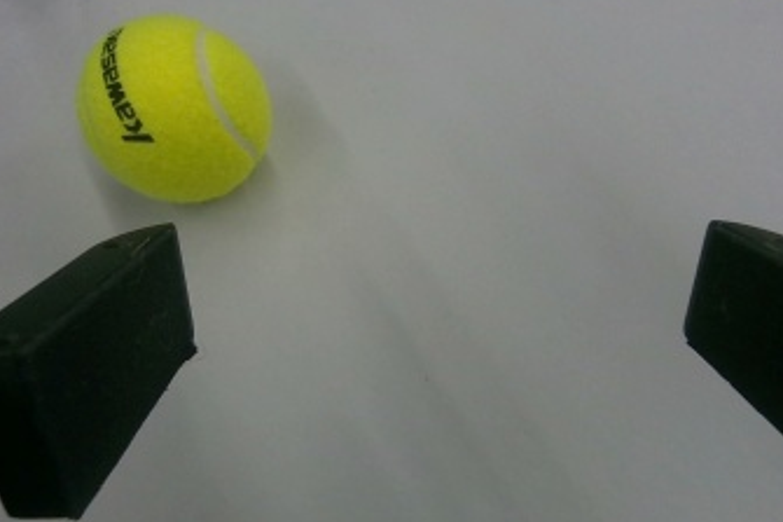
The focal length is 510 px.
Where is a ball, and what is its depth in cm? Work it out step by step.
Position in the image: (174, 106)
Endpoints: (134, 189), (213, 30)
Size in the image = √((213 - 134)² + (189 - 30)²) = 178 px
True size ≈ 6.3 cm
Distance = focal length × true size / size in the image = 510 × 6.3 / 178 = 18.1 cm
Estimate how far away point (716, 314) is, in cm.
8.3
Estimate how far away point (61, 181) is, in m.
0.21
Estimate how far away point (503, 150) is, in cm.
23.5
